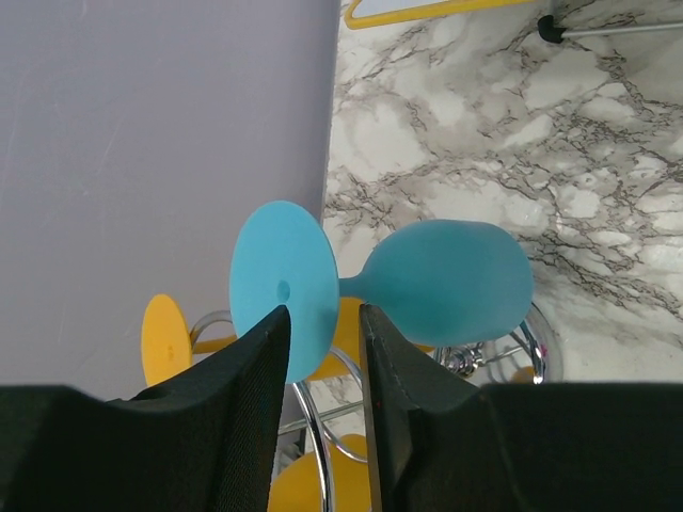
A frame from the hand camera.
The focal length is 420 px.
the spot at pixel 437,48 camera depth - 40 cm
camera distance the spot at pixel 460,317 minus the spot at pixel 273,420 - 12 cm
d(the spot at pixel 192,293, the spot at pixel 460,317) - 33 cm
